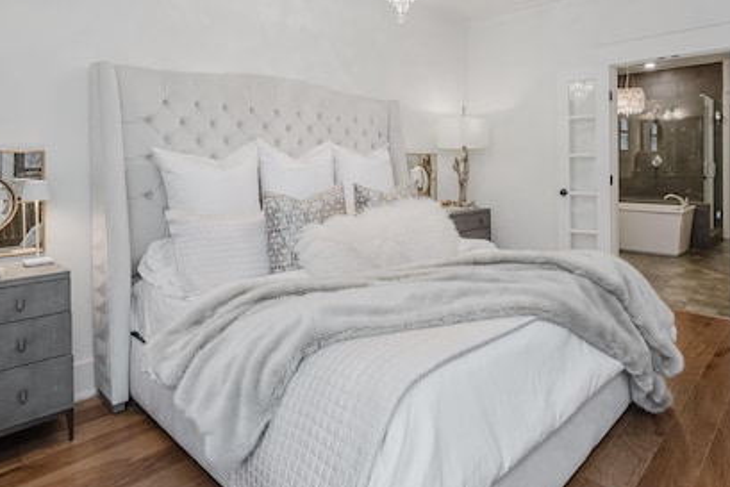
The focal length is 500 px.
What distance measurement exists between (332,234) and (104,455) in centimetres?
130

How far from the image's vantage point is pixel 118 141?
8.62ft

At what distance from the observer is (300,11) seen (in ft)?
11.6

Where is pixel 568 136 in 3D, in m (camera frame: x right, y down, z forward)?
(1.79, -0.94, 4.13)

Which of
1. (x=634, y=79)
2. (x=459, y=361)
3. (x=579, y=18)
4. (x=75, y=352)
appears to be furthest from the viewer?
(x=634, y=79)

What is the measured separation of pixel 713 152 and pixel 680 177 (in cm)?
54

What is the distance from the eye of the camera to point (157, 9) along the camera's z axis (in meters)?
2.92

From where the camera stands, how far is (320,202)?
2770 millimetres

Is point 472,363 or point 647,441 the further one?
point 647,441

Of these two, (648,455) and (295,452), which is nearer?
(295,452)

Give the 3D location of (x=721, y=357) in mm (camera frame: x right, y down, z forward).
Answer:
(2157, 690, 2855)

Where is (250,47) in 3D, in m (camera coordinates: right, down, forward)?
(-0.74, -1.30, 3.31)

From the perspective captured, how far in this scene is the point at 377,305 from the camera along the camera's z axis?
1656mm

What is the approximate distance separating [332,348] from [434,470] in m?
0.47

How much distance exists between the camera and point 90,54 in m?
2.74

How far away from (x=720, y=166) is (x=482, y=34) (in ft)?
14.4

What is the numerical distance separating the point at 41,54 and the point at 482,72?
11.8ft

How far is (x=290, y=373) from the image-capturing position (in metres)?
1.53

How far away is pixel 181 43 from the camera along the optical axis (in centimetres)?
302

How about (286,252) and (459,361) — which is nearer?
(459,361)

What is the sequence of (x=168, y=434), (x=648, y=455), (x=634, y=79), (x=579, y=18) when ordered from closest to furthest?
(x=648, y=455) → (x=168, y=434) → (x=579, y=18) → (x=634, y=79)

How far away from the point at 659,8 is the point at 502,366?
353 cm

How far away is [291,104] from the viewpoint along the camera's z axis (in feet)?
11.2
